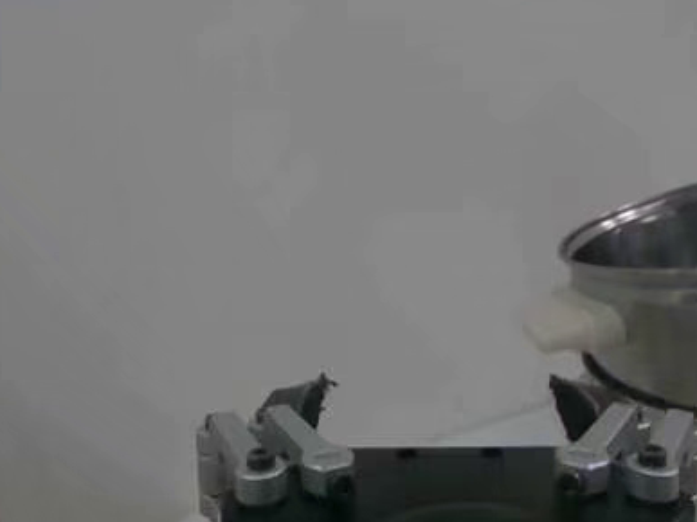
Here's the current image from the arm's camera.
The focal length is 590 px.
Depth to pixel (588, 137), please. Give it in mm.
The camera is 603 millimeters from pixel (588, 137).

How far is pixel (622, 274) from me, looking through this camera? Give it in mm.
About 287 millimeters from the camera.

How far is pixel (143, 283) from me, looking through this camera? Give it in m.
Somewhere near 0.649 meters.

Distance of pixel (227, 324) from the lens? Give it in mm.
Estimated at 654 millimeters.

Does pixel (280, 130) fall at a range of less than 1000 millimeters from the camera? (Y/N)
Y

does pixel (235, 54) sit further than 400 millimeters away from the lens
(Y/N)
Y

